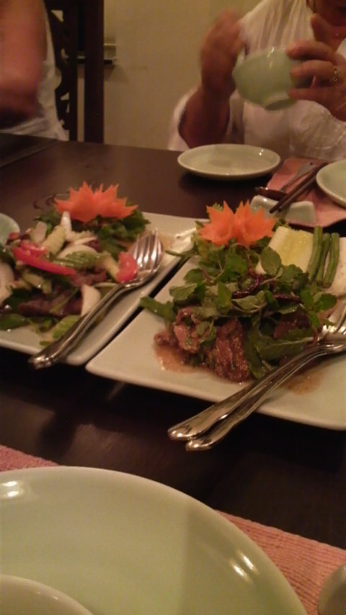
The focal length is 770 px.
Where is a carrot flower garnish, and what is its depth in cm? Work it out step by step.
Pixel: (94, 204)
Endpoints: (54, 202), (136, 205)
Size in the image = √((136 − 54)² + (205 − 202)²) = 82 px
Actual size ≈ 9.9 cm
Distance from the camera = focal length × actual size ÷ size in the image = 770 × 9.9 ÷ 82 = 93.0 cm
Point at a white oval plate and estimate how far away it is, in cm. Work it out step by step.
Pixel: (229, 160)
Endpoints: (178, 160), (279, 161)
Size in the image = √((279 − 178)² + (161 − 160)²) = 101 px
Actual size ≈ 16.2 cm
Distance from the camera = focal length × actual size ÷ size in the image = 770 × 16.2 ÷ 101 = 123.5 cm
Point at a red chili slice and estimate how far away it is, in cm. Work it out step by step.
Pixel: (41, 263)
Endpoints: (12, 252), (73, 274)
Size in the image = √((73 − 12)² + (274 − 252)²) = 65 px
Actual size ≈ 6.7 cm
Distance from the camera = focal length × actual size ÷ size in the image = 770 × 6.7 ÷ 65 = 79.4 cm
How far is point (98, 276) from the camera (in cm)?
82.1
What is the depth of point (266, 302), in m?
0.701
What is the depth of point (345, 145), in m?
1.409
